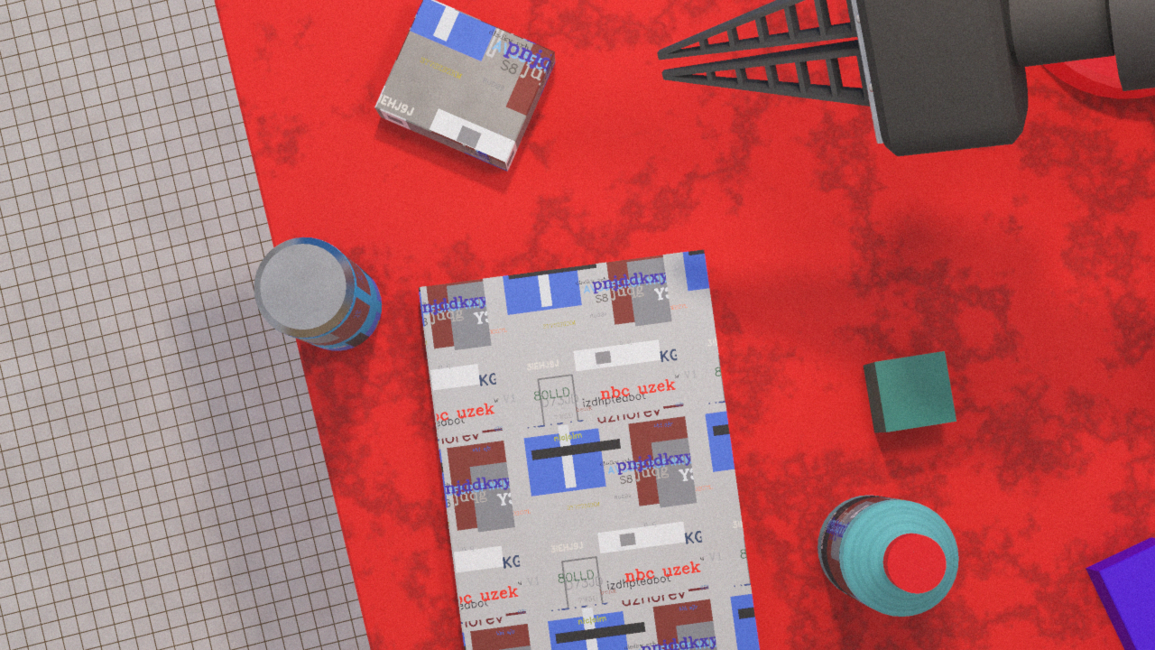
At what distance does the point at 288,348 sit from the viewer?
1.69 m

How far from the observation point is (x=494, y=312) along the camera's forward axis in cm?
101.8

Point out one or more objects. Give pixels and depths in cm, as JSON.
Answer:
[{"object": "can", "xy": [317, 294], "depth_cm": 90.6}, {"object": "bottle", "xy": [889, 554], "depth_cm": 88.7}]

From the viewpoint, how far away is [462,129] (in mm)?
1017

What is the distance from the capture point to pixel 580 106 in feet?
3.44

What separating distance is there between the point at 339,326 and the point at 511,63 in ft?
0.67

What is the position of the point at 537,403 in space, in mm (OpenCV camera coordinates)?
(-23, 46, 1015)

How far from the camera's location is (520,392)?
39.96 inches

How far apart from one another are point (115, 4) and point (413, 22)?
0.79m

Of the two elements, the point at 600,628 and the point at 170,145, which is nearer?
the point at 600,628

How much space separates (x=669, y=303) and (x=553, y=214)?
91 millimetres

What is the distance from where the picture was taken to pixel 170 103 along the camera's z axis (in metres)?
1.70

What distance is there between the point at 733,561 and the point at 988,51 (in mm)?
358

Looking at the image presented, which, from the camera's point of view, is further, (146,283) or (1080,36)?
(146,283)

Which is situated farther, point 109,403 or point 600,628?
point 109,403

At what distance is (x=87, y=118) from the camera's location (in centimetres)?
170.1

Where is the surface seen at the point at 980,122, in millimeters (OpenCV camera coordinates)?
(186, -93, 800)

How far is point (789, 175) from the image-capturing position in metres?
1.05
